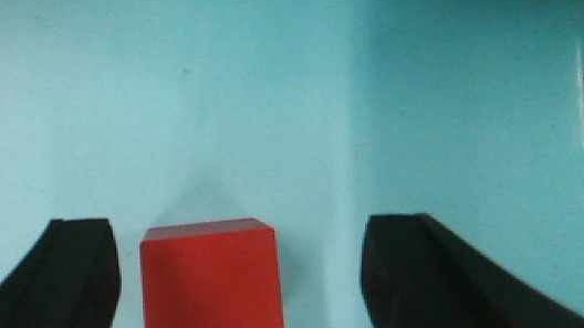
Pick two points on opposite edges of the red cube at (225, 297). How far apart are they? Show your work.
Actual span ~ 3.5 cm
Opposite edges: (144, 305), (280, 293)
Apparent span = sqrt((280 - 144)**2 + (305 - 293)**2) = 137 px
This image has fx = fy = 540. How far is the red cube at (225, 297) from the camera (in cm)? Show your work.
Distance = focal length * actual span / apparent span = 540 * 3.5 / 137 = 13.8 cm
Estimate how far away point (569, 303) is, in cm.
19.0
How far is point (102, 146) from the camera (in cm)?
18.0
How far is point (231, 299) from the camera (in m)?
0.140
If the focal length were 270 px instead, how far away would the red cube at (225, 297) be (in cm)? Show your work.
Distance = focal length * actual span / apparent span = 270 * 3.5 / 137 = 6.9 cm
